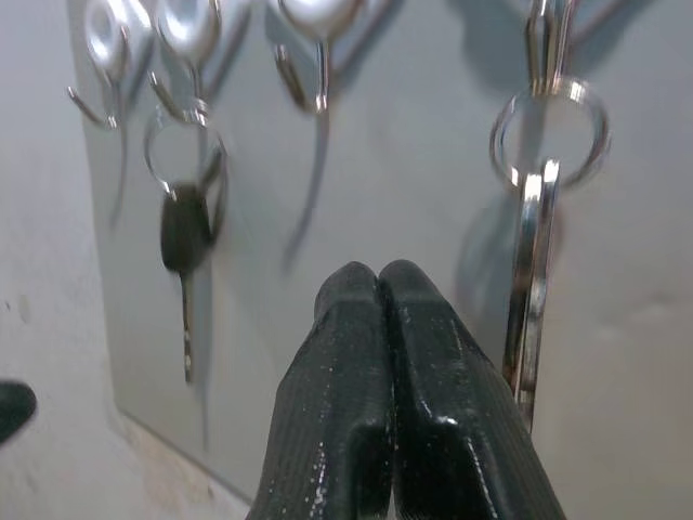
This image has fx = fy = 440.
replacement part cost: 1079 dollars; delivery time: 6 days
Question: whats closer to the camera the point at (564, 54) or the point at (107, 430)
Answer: The point at (564, 54) is in front.

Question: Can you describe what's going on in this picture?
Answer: A dark two-fingered gripper points toward a light grey panel fitted with a row of shiny metal hooks. A key with a dark head hangs by a ring from one hook on the left, and more metal keys hang from a ring on the right. The other hooks in view look empty.

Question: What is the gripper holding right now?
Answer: It doesn't appear to be holding anything.

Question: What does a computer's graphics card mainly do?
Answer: It renders images for the display.

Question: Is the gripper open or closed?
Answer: The gripper is closed, with its two dark fingertips pressed together.

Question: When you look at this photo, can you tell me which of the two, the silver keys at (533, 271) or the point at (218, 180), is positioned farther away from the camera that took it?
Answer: the point at (218, 180)

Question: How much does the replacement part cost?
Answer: The replacement part costs 1079 dollars.

